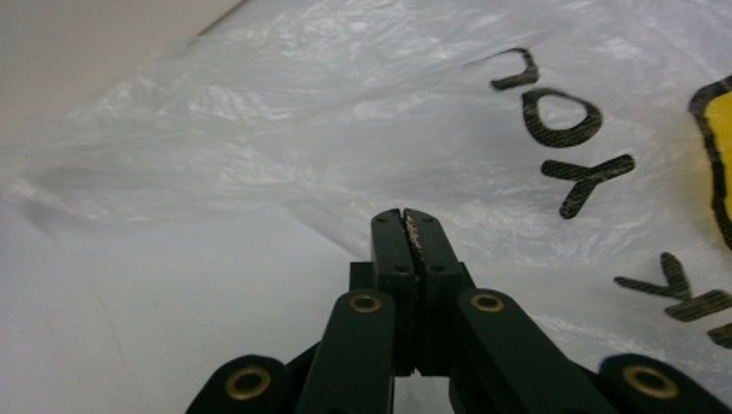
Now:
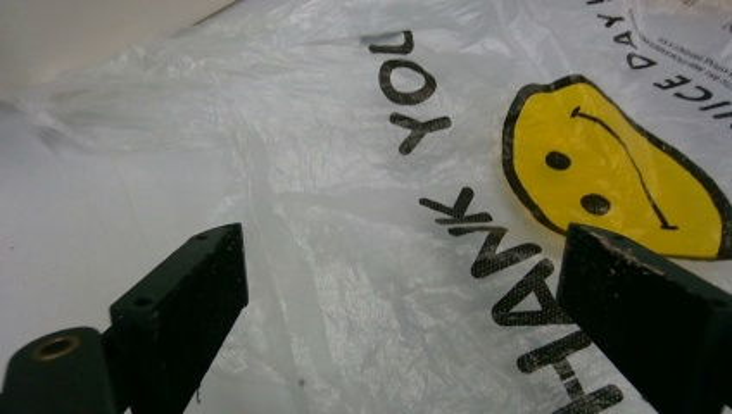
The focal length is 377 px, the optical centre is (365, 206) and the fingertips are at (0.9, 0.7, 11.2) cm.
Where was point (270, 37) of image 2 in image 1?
[312, 42]
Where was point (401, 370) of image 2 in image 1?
out of view
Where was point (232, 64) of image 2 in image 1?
[282, 92]
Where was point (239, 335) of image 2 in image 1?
out of view
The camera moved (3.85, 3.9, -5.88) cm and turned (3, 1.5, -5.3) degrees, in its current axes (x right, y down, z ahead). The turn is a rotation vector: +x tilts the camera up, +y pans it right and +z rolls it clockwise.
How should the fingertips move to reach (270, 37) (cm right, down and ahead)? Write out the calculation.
Match in image 1: (312, 42)
Lens distortion: small
Without the rotation = (312, 42) rotated by (-3, -1.5, 5.3) degrees = (317, 60)
Shift in x = 317 - 270 = 47 px
Pixels from centre = 317 - 365 = -48 px
Depth = (focal length * move right - pixels from centre * move ahead) / shift = (377 * 3.85 - (-48) * (-5.88)) / 47 = (1451.45 - 282.24) / 47 = 1169.21 / 47 = 24.9 cm
Right of the camera = (x - centre x) * depth / focal length = (270 - 365) * 24.9 / 377 = -6.3 cm
Down from the camera = (y - centre y) * depth / focal length = (37 - 206) * 24.9 / 377 = -11.2 cm
Offset = (right, down, depth) - fingertips = (-6.3, -11.2, 24.9) - (0.9, 0.7, 11.2) = (-7.2, -11.9, 13.7) cm
Is that point where the fingertips would close? no
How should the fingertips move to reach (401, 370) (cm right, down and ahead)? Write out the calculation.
Match in image 1: out of view, so can't triangulate
Estimated depth ≈ 13.6 cm
Right of the camera = (x - centre x) * depth / focal length = (401 - 365) * 13.6 / 377 = 1.3 cm
Down from the camera = (y - centre y) * depth / focal length = (370 - 206) * 13.6 / 377 = 5.9 cm
Offset = (right, down, depth) - fingertips = (1.3, 5.9, 13.6) - (0.9, 0.7, 11.2) = (0.4, 5.2, 2.4) cm
Is that point where the fingertips would close? no
